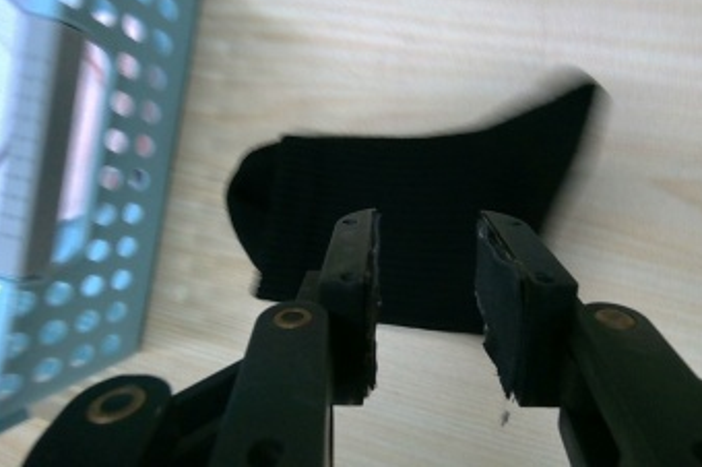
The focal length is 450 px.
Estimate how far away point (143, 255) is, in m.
0.208
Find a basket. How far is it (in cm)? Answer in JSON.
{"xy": [108, 178], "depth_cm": 17.9}
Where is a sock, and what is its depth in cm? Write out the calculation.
Position in the image: (418, 178)
Edges: (410, 139), (444, 329)
Span in the image = sqrt((444 - 410)**2 + (329 - 139)**2) = 193 px
Physical span ~ 8.1 cm
Distance = focal length * physical span / span in the image = 450 * 8.1 / 193 = 18.9 cm
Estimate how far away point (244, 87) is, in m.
0.208
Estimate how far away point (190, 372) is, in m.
0.219
